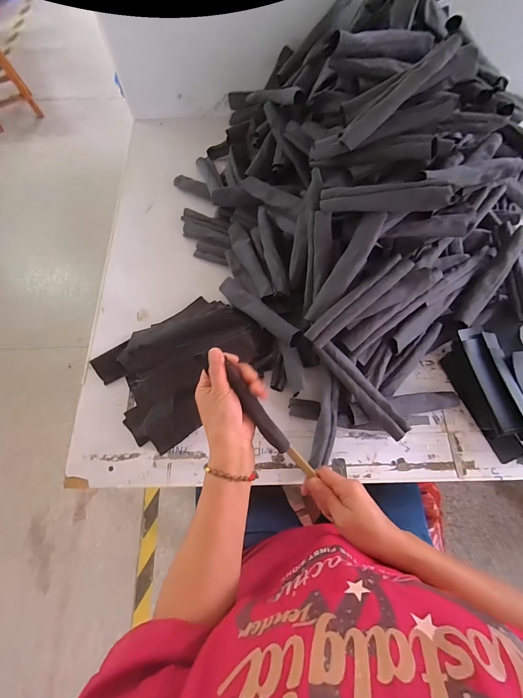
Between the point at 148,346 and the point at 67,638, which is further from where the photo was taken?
the point at 67,638

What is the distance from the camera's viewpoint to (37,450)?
1.323 metres

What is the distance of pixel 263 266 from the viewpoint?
0.574m

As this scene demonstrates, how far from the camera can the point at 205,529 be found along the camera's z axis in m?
0.349

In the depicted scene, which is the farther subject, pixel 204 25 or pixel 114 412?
pixel 204 25

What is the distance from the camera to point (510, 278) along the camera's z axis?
54.3cm

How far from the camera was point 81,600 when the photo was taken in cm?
106.6

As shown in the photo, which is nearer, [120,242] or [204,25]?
[120,242]

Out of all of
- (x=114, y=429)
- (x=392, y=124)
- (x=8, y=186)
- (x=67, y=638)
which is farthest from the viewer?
(x=8, y=186)

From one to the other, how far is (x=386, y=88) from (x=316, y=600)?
617mm

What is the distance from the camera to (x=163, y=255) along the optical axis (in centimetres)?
65.2

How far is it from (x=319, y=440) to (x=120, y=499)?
3.319ft

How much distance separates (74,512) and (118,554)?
0.749 ft

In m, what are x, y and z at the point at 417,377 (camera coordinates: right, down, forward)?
(0.278, 0.051, 0.561)

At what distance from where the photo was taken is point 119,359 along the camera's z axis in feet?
1.776

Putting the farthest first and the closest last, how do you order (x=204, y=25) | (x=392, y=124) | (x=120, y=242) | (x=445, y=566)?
(x=204, y=25), (x=120, y=242), (x=392, y=124), (x=445, y=566)

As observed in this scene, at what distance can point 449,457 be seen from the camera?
1.666ft

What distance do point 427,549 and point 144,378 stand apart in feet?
1.464

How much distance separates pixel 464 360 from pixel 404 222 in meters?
0.250

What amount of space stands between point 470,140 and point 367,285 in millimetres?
419

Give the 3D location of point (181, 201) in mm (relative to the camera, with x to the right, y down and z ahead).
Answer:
(-177, -328, 698)

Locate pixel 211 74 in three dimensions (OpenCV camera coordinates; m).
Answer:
(-0.131, -0.716, 0.820)

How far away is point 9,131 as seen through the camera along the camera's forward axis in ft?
6.610
